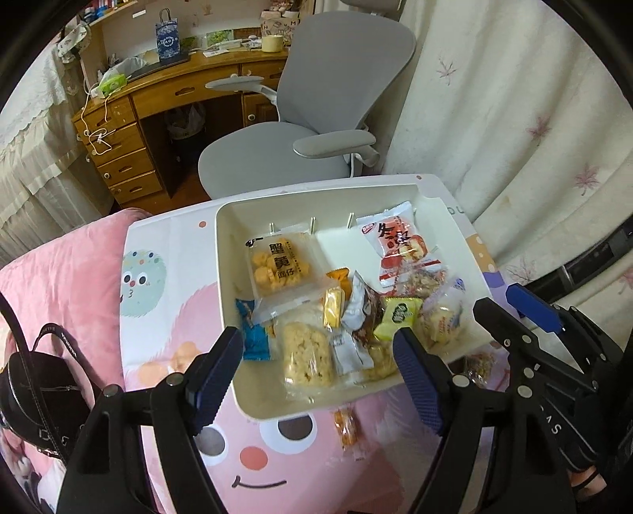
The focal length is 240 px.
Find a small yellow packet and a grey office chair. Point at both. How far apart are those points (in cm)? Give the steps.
Small yellow packet: at (333, 307), depth ≈ 25.5 cm
Grey office chair: at (317, 119), depth ≈ 69.7 cm
Gap across the image ≈ 53.1 cm
Depth gap = 69.7 − 25.5 = 44.2 cm
Total distance = √(gap across the image² + depth gap²) = √(53.1² + 44.2²) = 69.1 cm
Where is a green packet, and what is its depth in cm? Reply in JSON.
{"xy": [398, 316], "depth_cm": 26.4}
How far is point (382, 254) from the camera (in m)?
0.339
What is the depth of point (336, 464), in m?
0.222
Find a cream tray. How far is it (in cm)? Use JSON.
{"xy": [226, 253], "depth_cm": 26.6}
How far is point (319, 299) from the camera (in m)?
0.290
